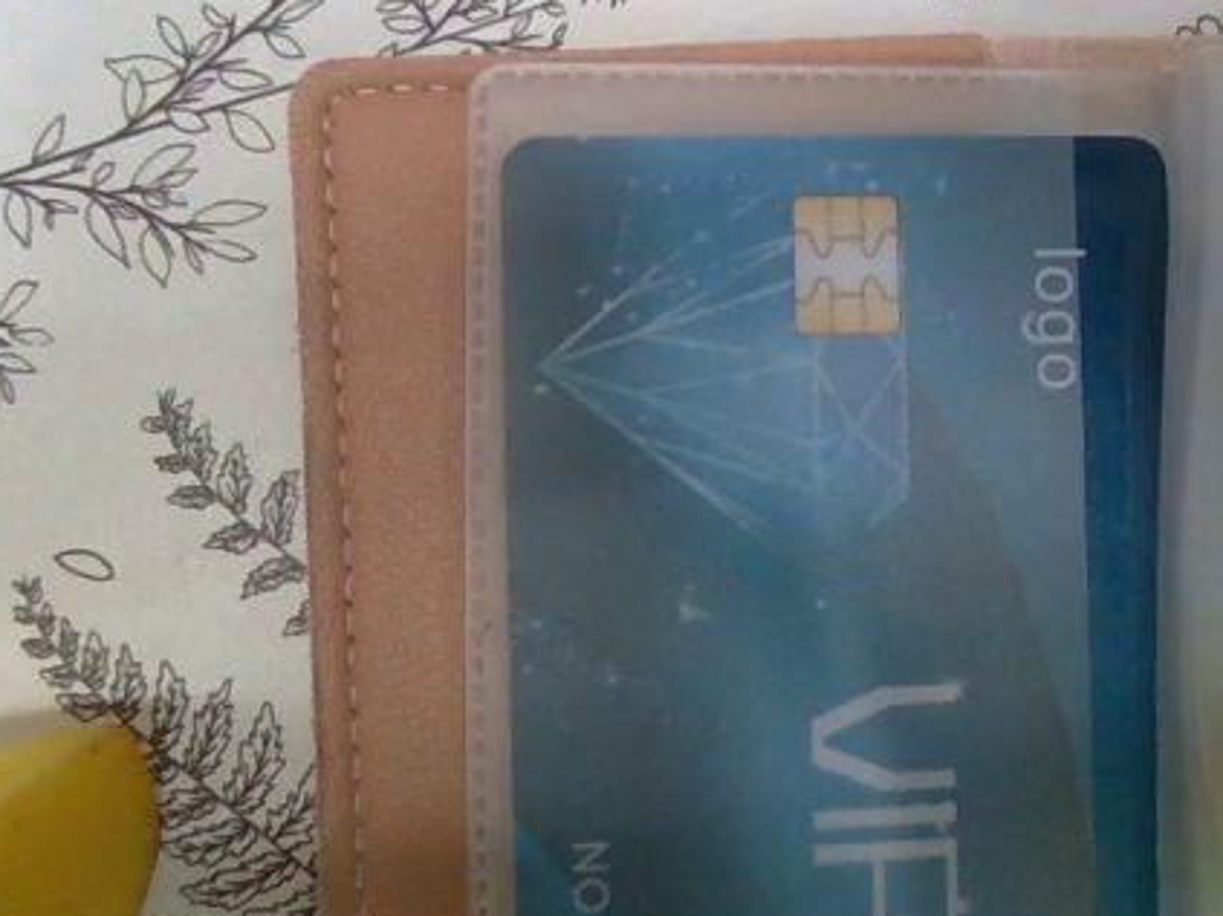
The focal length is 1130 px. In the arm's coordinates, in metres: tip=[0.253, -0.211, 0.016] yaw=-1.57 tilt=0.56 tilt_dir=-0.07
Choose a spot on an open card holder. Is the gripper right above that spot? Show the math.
Open card holder: pixel (371, 530)
Where the gripper would land: (711, 772)
Gap right in the picture ≈ -0.029 m
Gap up in the picture ≈ 0.020 m
Picture right, in the arm's axes = (cos(yaw), sin(yaw)) = (cos(-1.57), sin(-1.57)) = (0.001, -1.000)
Picture up, in the arm's axes = (-sin(yaw), cos(yaw)) = (1.000, 0.001)
Move = gap right · picture right + gap up · picture up = -0.029 · (0.001, -1.000) + 0.020 · (1.000, 0.001) = (0.020, 0.029) m
New position = tip + move = (0.253, -0.211) + (0.020, 0.029) = (0.273, -0.182) m
Length of the move = √(0.020² + 0.029²) = 0.035 m
Lined up (within 0.02 m)? 0.035 ≥ 0.02, so no
